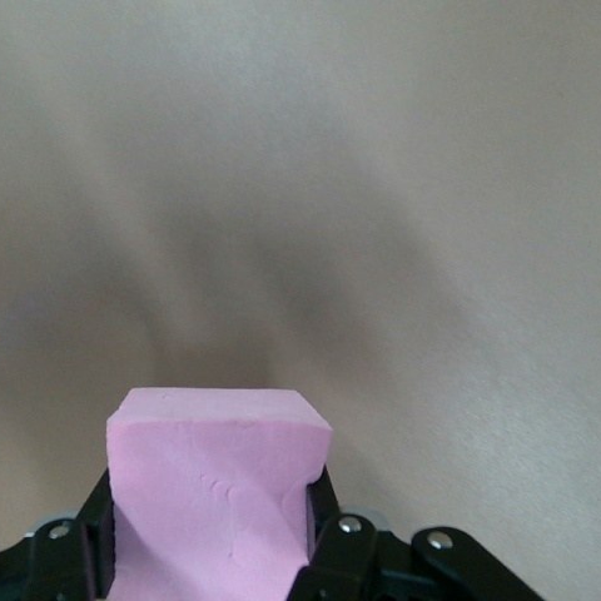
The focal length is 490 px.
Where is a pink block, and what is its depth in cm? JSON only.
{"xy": [212, 466], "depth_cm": 13.1}
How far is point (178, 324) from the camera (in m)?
0.27
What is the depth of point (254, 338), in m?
0.26
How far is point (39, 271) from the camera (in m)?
0.30
